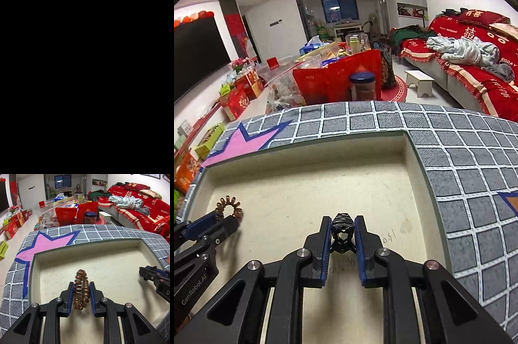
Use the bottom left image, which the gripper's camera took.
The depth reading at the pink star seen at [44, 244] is 0.21 m.
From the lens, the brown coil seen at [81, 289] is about 0.11 m away.
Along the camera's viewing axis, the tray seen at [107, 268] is 0.16 m out.
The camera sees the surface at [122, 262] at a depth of 0.17 m.
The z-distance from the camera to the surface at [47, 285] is 0.13 m.
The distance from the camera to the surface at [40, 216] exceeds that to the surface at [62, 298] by 0.47 m.
